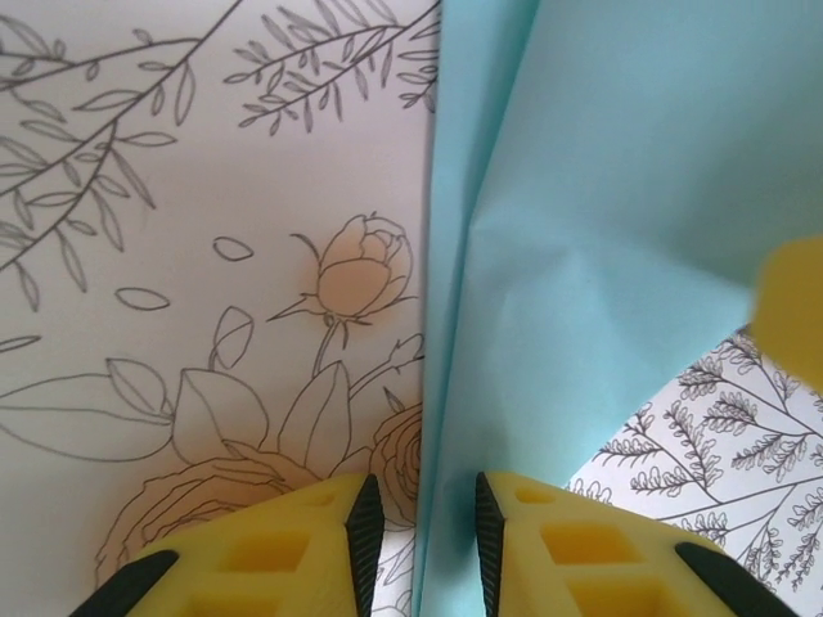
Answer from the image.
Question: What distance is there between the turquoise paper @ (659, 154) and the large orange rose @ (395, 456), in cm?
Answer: About 7 cm.

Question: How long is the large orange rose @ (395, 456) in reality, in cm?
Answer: About 2 cm.

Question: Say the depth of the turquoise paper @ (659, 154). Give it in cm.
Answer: About 9 cm.

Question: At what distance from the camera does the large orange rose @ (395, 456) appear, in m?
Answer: About 0.09 m.

